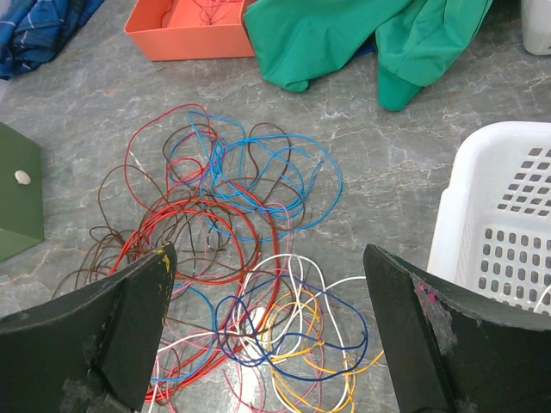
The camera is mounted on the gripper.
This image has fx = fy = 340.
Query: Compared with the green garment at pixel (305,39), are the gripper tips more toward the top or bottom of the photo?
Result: The gripper tips are nearer the bottom of the photo than the green garment at pixel (305,39).
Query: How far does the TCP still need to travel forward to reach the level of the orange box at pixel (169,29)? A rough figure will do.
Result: Around 41 cm to go.
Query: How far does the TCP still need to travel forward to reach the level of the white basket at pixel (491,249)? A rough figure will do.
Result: Around 9 cm to go.
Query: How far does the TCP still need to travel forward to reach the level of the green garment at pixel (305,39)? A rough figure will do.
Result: Around 33 cm to go.
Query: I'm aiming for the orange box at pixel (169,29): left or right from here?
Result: Looks like left.
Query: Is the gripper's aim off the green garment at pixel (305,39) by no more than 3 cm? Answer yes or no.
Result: no
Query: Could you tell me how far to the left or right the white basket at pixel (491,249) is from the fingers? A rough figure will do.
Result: I'd say 20 cm right.
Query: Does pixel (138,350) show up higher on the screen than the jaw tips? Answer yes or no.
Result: No.
